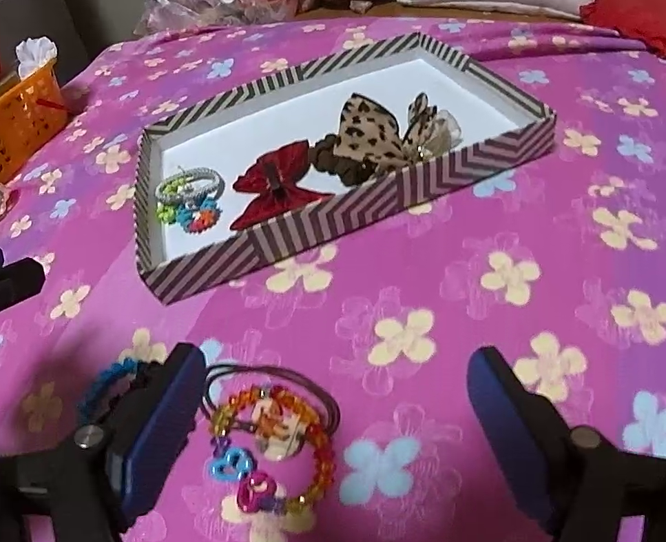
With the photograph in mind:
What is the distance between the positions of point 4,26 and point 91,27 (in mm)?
615

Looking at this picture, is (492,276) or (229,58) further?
(229,58)

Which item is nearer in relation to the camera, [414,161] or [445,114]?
[414,161]

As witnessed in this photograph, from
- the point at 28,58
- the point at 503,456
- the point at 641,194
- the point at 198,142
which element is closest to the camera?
the point at 503,456

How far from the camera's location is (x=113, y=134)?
1.635ft

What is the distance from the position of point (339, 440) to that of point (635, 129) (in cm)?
37.0

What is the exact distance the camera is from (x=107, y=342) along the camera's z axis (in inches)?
10.47

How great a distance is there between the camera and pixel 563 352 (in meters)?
0.201

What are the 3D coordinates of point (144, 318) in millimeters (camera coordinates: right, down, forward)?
(-132, 35, 274)

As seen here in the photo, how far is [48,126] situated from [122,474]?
706 millimetres

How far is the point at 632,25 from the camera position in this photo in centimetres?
43.7

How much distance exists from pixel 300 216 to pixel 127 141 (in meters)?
0.298

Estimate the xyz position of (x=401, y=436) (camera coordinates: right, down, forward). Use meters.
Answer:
(0.033, 0.081, 0.194)

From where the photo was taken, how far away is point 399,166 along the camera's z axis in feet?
0.900

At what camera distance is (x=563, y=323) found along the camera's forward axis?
0.212 metres

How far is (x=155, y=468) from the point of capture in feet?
0.259

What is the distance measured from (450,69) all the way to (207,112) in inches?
10.28

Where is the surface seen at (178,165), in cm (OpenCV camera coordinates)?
(-15.6, -10.3, 39.2)

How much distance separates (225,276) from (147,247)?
2.61 inches

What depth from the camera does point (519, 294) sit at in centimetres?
23.1

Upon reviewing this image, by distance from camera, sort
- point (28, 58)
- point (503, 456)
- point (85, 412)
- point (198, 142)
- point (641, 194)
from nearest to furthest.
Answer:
1. point (503, 456)
2. point (85, 412)
3. point (641, 194)
4. point (198, 142)
5. point (28, 58)

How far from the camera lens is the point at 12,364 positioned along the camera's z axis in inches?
10.50
